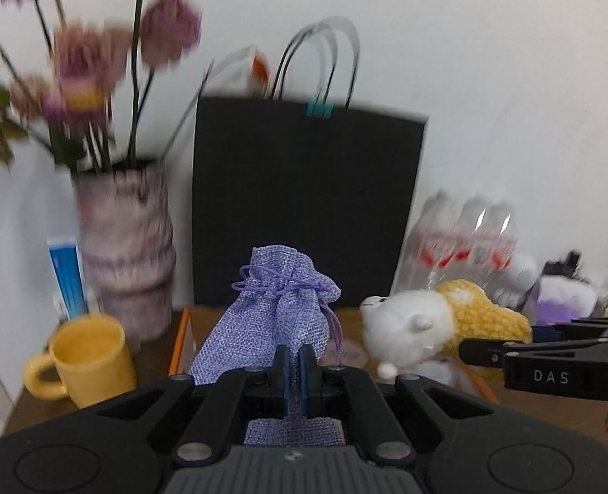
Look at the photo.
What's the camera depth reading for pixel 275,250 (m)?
About 0.209 m.
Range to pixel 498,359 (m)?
0.181 m, roughly.
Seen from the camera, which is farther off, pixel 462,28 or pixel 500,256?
I'd go with pixel 500,256.
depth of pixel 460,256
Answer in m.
It's roughly 0.529 m from the lens.
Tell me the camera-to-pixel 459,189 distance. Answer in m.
Somewhere near 0.525 m.
